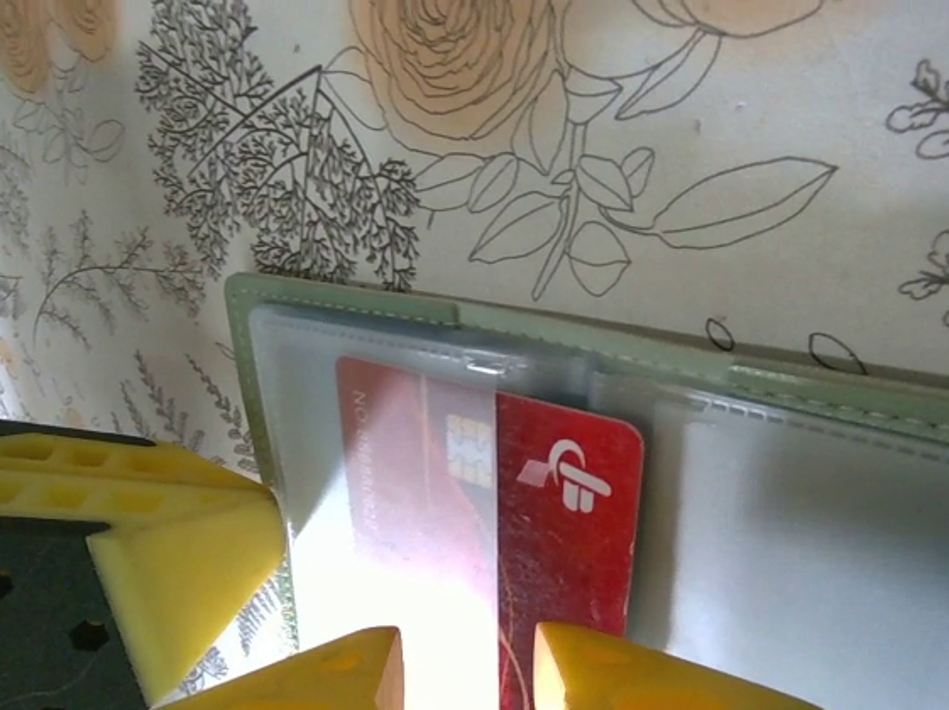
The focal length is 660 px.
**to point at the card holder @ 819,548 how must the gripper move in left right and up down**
4.3 centimetres to the right, then 2.2 centimetres up

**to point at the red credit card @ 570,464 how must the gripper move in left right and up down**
1.4 centimetres to the right, then 2.4 centimetres up

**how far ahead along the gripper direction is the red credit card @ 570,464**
1.2 centimetres

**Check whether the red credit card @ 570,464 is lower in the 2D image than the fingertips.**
no

